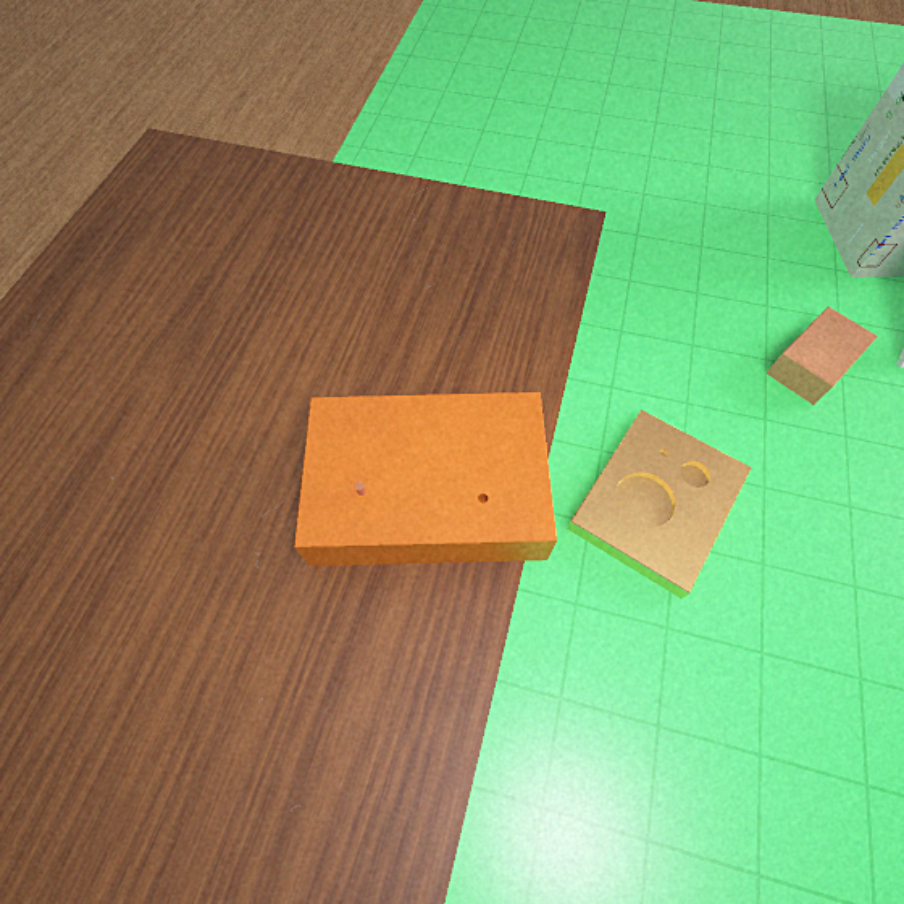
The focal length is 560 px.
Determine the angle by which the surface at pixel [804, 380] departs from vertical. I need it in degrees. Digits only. 1
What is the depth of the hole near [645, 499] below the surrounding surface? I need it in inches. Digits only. 0.2
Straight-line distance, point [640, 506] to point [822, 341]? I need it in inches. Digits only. 6.2
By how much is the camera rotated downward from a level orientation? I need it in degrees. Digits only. 63
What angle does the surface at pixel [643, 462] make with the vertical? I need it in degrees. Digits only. 90
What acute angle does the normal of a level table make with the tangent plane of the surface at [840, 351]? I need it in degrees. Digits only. 90
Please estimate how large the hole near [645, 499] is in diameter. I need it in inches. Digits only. 1.3
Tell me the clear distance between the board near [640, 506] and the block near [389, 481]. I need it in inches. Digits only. 0.5
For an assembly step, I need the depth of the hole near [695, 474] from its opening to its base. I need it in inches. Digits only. 0.2
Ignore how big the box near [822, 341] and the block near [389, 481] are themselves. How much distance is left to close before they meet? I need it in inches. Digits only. 6.0
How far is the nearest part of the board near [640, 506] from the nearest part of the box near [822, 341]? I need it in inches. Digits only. 2.8
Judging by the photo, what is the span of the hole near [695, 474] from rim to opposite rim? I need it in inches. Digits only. 0.6
